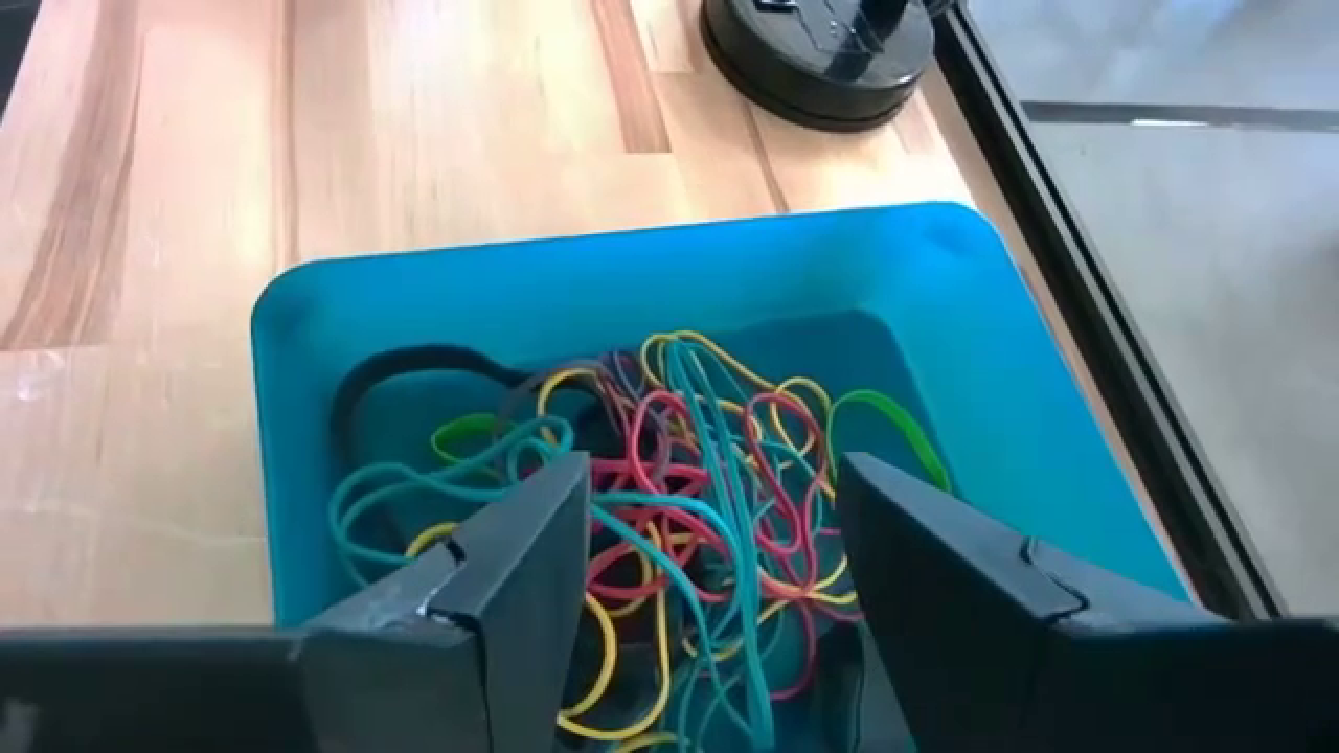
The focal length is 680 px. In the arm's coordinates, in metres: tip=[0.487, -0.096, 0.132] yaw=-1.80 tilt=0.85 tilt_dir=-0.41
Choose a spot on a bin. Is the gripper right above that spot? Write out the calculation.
Bin: pixel (314, 314)
Spot straight below the gripper: (631, 596)
Gap right in the picture ≈ -0.099 m
Gap up in the picture ≈ 0.074 m
Picture right, in the arm's axes = (cos(yaw), sin(yaw)) = (cos(-1.80), sin(-1.80)) = (-0.227, -0.974)
Picture up, in the arm's axes = (-sin(yaw), cos(yaw)) = (0.974, -0.227)
Move = gap right × picture right + gap up × picture up = -0.099 × (-0.227, -0.974) + 0.074 × (0.974, -0.227) = (0.095, 0.080) m
New position = tip + move = (0.487, -0.096) + (0.095, 0.080) = (0.582, -0.016) m
Length of the move = √(0.095² + 0.080²) = 0.124 m
Lined up (within 0.02 m)? 0.124 ≥ 0.02, so no
